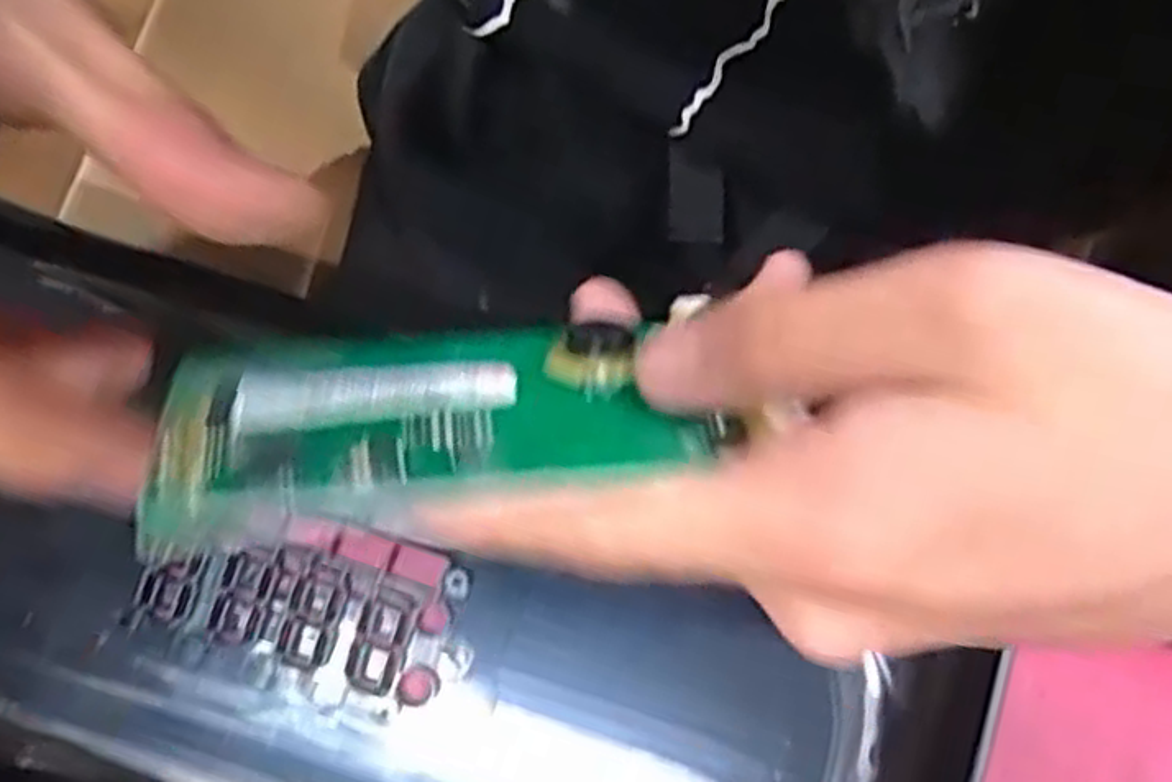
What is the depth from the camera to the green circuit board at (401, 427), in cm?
18.8
